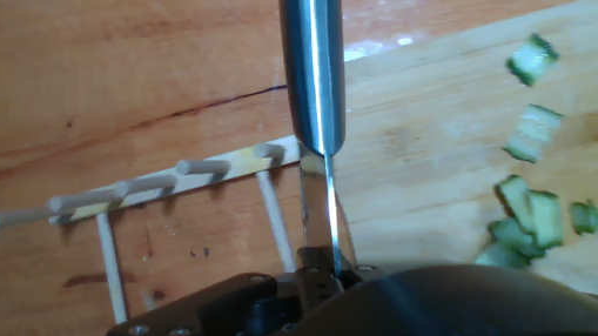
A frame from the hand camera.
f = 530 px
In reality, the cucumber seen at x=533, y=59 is three centimetres wide.
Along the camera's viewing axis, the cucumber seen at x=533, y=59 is thirty-four centimetres out.
